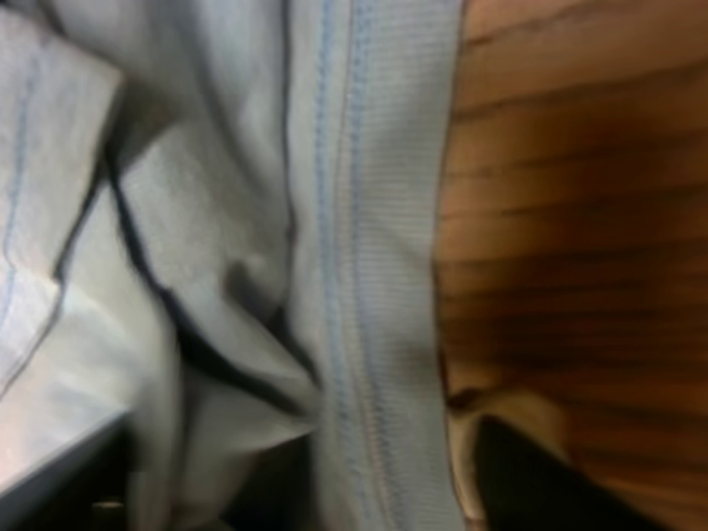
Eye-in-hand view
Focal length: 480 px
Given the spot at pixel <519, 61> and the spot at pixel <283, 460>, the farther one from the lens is the spot at pixel <283, 460>.
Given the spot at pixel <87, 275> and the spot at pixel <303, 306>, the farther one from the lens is the spot at pixel <303, 306>.
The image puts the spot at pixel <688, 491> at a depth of 94 mm.
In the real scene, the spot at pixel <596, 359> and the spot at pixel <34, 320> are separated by 106 mm, point to point.
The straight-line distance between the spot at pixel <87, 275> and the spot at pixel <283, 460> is 59 mm.
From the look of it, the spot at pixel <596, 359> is 92 mm from the camera.
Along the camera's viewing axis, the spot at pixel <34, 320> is 87 mm out.
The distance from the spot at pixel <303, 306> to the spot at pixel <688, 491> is 80 mm.
